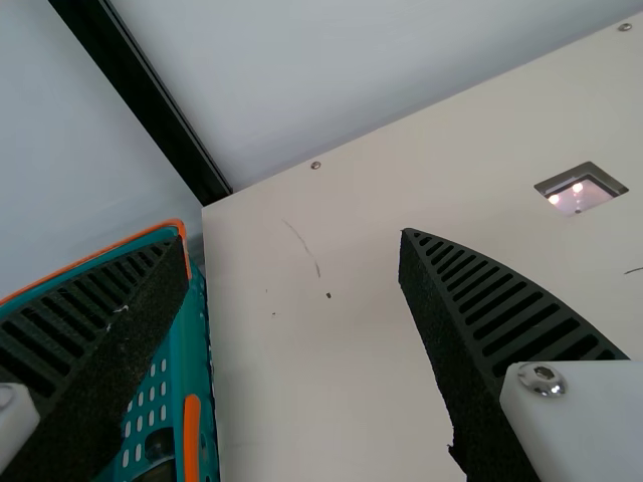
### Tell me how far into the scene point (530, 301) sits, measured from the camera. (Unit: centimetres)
9.2 cm

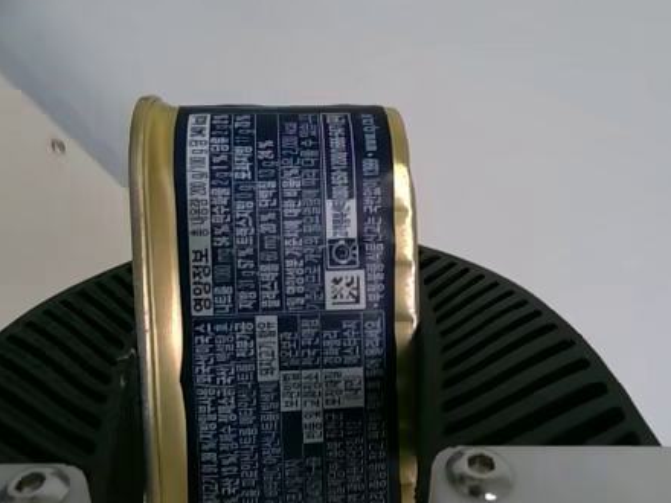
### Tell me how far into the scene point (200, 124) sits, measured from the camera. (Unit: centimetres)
10.1 cm

